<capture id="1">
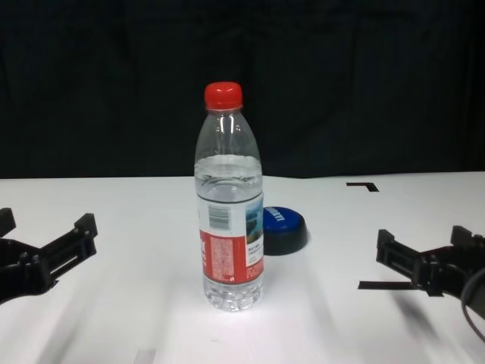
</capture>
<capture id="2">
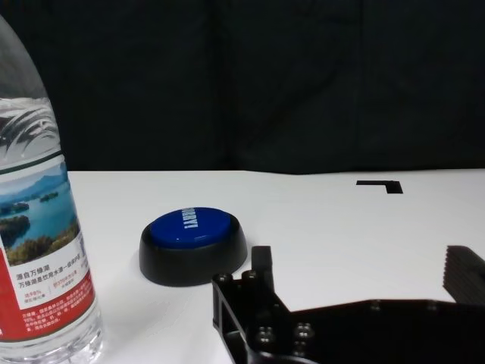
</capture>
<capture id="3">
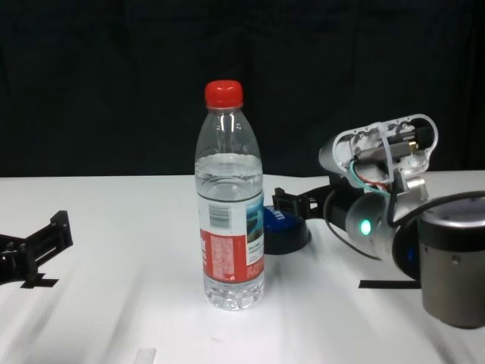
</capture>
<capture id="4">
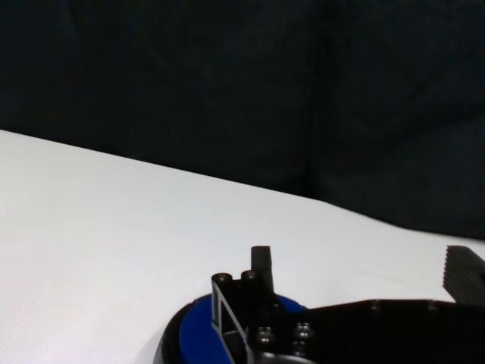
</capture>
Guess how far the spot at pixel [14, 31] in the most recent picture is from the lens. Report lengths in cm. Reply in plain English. The camera is separated from the spot at pixel [14, 31] in the most recent picture by 45.3 cm.
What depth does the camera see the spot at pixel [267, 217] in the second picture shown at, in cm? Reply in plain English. The spot at pixel [267, 217] in the second picture shown has a depth from the camera of 45.2 cm.
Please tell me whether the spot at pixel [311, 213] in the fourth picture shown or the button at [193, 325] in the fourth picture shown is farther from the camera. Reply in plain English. Comparing the spot at pixel [311, 213] in the fourth picture shown with the button at [193, 325] in the fourth picture shown, the object at greater depth is the spot at pixel [311, 213] in the fourth picture shown.
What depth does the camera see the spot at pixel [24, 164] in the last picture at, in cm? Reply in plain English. The camera sees the spot at pixel [24, 164] in the last picture at a depth of 42.2 cm.
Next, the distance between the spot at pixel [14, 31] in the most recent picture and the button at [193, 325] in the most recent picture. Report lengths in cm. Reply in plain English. distance from the spot at pixel [14, 31] in the most recent picture to the button at [193, 325] in the most recent picture is roughly 39.6 cm
